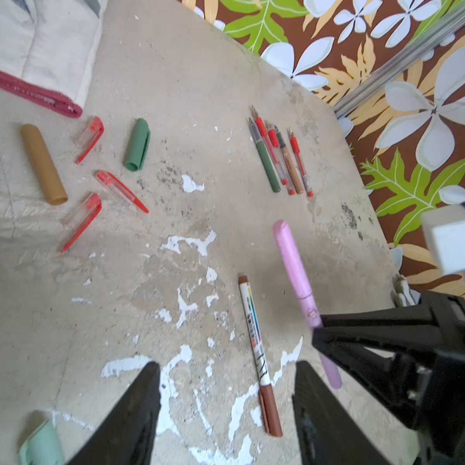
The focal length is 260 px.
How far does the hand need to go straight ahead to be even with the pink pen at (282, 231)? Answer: ~10.7 centimeters
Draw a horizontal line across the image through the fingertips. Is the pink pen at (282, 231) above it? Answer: Yes
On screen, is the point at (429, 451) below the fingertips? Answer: Yes
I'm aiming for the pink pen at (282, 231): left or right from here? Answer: Right
